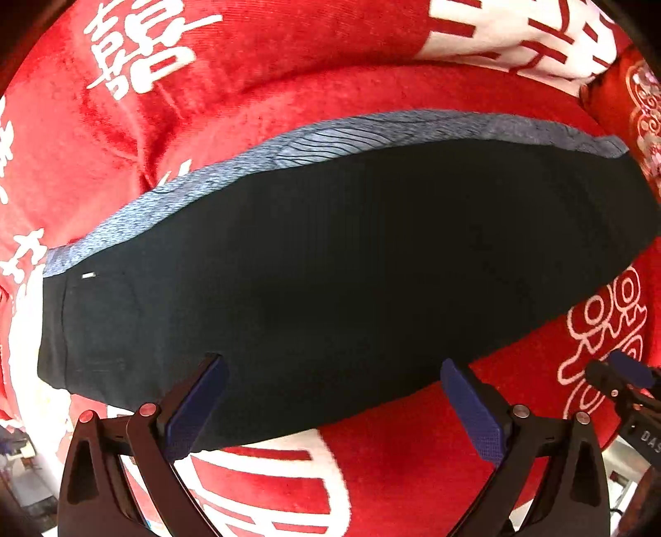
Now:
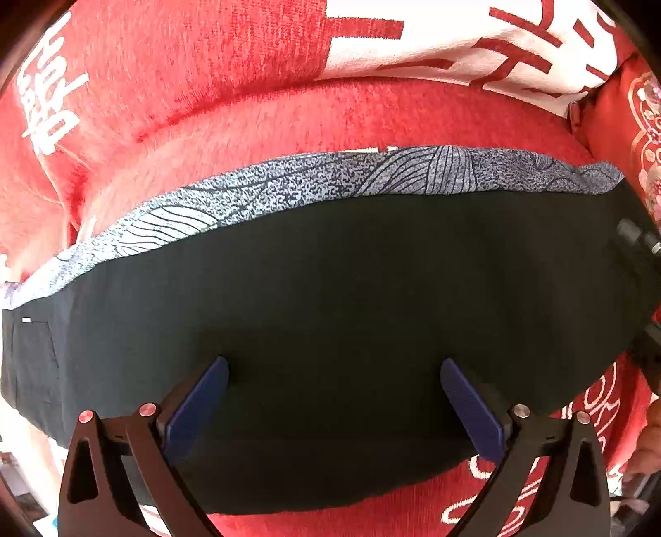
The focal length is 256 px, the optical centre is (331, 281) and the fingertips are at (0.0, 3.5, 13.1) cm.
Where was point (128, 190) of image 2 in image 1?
[238, 133]
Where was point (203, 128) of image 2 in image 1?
[312, 86]
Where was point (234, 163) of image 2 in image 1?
[362, 114]
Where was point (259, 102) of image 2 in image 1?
[363, 71]
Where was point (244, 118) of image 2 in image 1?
[353, 82]
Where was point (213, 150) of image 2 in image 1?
[337, 102]
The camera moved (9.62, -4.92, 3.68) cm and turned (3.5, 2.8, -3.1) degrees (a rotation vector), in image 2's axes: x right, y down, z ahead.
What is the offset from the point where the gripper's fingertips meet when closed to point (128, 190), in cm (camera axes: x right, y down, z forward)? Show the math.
Same point in image 1: (238, 133)
Lens distortion: too large to triangulate
Depth by eye ~ 17.0 cm
Right of the camera ~ -18.9 cm
Down from the camera ~ -8.5 cm
From the fingertips = (right, down, depth) - fingertips = (-18.9, -8.5, 17.0) - (0.0, 3.5, 13.1) = (-18.9, -12.0, 3.9) cm
If I closed now, would that point be between the fingertips? no
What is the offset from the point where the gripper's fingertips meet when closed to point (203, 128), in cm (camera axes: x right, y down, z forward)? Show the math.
Same point in image 1: (312, 86)
Lens distortion: too large to triangulate
Depth by eye ~ 16.9 cm
Right of the camera ~ -11.0 cm
Down from the camera ~ -13.1 cm
From the fingertips = (right, down, depth) - fingertips = (-11.0, -13.1, 16.9) - (0.0, 3.5, 13.1) = (-11.0, -16.6, 3.8) cm
If I closed now, would that point be between the fingertips? no
